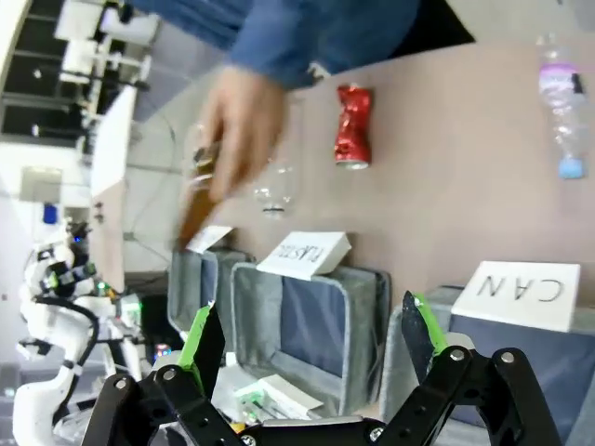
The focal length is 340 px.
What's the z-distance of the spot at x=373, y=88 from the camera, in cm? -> Approx. 51.4 cm.
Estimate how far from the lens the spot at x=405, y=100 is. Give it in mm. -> Approx. 471 mm.
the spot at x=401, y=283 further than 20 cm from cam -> Yes.
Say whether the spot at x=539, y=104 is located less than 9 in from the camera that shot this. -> No.
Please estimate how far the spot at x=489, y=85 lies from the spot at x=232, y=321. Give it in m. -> Approx. 0.587 m.
